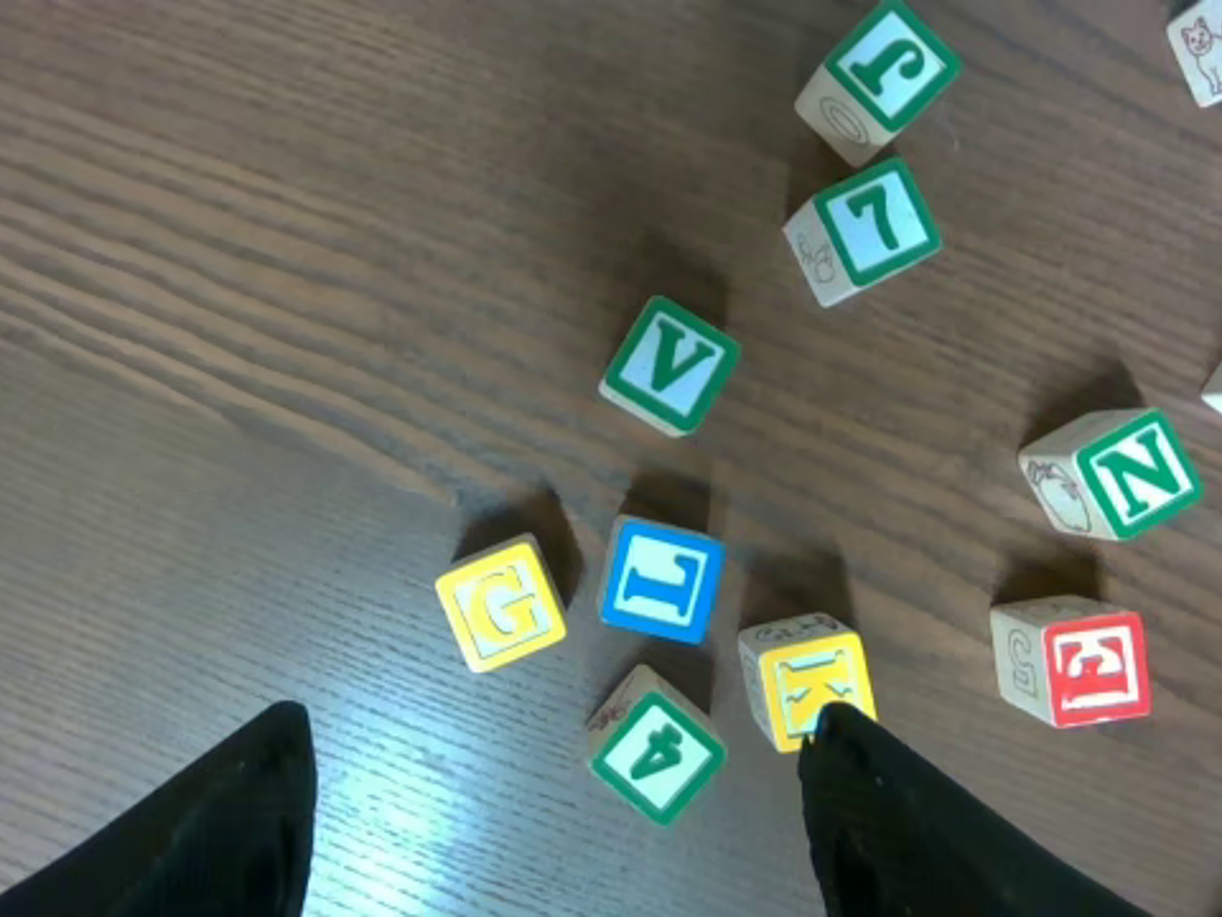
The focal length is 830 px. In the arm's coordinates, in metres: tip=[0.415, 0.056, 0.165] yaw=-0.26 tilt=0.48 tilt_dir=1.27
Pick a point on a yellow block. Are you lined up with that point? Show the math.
Yellow block: at (500, 597)
Where the gripper would land: (541, 591)
Gap right in the picture: about -0.012 m
Gap up in the picture: about -0.001 m
Picture right, in the arm's axes = (cos(yaw), sin(yaw)) = (cos(-0.26), sin(-0.26)) = (0.966, -0.257)
Picture up, in the arm's axes = (-sin(yaw), cos(yaw)) = (0.257, 0.966)
Move = gap right * picture right + gap up * picture up = -0.012 * (0.966, -0.257) + (-0.001) * (0.257, 0.966) = (-0.012, 0.002) m
New position = tip + move = (0.415, 0.056) + (-0.012, 0.002) = (0.403, 0.058) m
Distance to move = sqrt((-0.012)^2 + 0.002^2) = 0.012 m
Lined up (within 0.02 m)? 0.012 < 0.02, so yes
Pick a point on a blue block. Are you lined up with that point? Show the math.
Blue block: at (663, 574)
Where the gripper would land: (541, 591)
Gap right in the picture: about 0.035 m
Gap up in the picture: about 0.005 m
Picture right, in the arm's axes = (cos(yaw), sin(yaw)) = (cos(-0.26), sin(-0.26)) = (0.966, -0.257)
Picture up, in the arm's axes = (-sin(yaw), cos(yaw)) = (0.257, 0.966)
Move = gap right * picture right + gap up * picture up = 0.035 * (0.966, -0.257) + 0.005 * (0.257, 0.966) = (0.035, -0.004) m
New position = tip + move = (0.415, 0.056) + (0.035, -0.004) = (0.450, 0.052) m
Distance to move = sqrt(0.035^2 + (-0.004)^2) = 0.035 m
Lined up (within 0.02 m)? 0.035 >= 0.02, so no
